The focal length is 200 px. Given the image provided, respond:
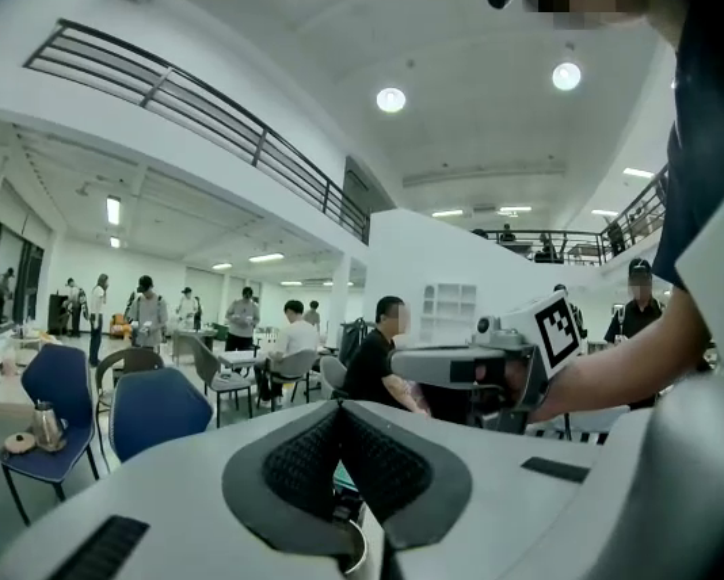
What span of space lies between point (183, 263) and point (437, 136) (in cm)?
914.0

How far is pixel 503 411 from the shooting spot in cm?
16.7

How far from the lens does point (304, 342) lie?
199.7 cm

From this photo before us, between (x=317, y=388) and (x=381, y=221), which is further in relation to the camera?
(x=381, y=221)

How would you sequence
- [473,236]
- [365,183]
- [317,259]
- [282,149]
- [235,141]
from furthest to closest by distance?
[365,183], [317,259], [473,236], [282,149], [235,141]

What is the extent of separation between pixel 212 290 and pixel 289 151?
230.33 inches

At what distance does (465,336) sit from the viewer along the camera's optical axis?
3.76 meters

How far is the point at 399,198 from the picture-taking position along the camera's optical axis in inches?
299.53

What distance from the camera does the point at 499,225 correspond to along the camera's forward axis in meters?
8.92

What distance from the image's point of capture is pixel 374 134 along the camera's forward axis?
5475mm

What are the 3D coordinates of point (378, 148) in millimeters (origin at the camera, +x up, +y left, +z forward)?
(4515, -624, 5904)

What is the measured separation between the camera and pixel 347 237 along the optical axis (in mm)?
4529

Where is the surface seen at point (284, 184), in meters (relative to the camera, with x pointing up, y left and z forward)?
(1.807, 1.279, 3.128)

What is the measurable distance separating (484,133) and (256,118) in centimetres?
599.9

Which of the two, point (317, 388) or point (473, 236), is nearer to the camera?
point (317, 388)

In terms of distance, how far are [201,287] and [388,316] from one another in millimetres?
7460

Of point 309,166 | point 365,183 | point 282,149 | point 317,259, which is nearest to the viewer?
point 282,149

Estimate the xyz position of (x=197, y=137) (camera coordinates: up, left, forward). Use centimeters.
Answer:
(180.6, 181.1, 161.0)

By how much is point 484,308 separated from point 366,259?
2942 mm

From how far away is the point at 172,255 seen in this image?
16.362 ft

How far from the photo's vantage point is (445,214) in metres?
8.97

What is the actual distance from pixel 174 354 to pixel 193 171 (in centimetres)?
421.4

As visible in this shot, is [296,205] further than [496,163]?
No
